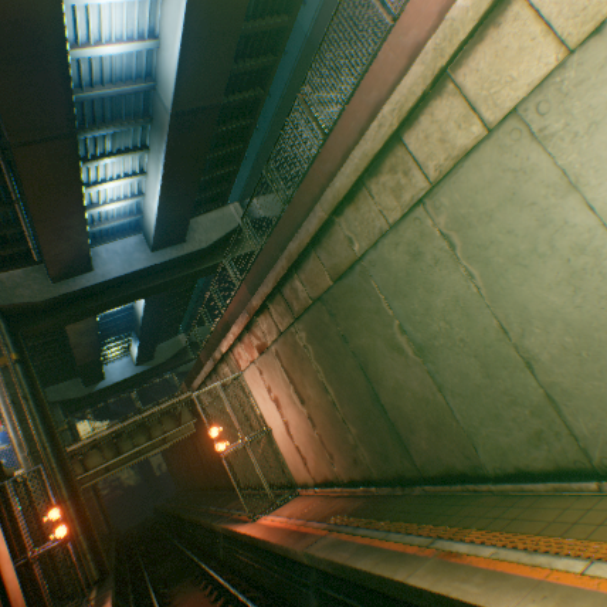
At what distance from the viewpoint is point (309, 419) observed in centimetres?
1400

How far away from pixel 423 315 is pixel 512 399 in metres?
1.94

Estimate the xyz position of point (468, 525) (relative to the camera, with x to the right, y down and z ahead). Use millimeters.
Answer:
(2578, 3534, 7595)

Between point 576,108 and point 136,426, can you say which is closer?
point 576,108

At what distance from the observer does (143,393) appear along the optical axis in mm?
64838

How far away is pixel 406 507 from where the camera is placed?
32.1ft

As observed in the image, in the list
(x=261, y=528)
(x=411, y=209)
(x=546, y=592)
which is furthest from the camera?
(x=261, y=528)

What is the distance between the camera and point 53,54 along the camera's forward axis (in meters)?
11.5

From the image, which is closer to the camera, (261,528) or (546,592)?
(546,592)

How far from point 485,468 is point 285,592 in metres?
6.49

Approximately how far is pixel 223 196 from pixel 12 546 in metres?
20.3

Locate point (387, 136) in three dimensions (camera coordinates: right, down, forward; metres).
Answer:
(1.29, -2.65, 7.40)

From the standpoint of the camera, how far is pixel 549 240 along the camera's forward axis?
20.3 ft

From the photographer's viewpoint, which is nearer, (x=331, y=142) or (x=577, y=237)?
(x=577, y=237)

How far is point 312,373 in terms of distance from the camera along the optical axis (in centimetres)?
1282

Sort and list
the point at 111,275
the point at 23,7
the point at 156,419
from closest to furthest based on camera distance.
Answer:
the point at 23,7
the point at 111,275
the point at 156,419

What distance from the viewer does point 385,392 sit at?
406 inches

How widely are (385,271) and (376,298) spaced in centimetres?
71

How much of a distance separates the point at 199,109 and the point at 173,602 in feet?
58.2

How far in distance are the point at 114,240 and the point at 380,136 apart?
2031cm

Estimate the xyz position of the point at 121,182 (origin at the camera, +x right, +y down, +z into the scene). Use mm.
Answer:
(-8359, -5535, 19845)

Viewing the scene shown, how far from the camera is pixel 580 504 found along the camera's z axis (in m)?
6.66

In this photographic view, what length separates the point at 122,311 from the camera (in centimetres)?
3497
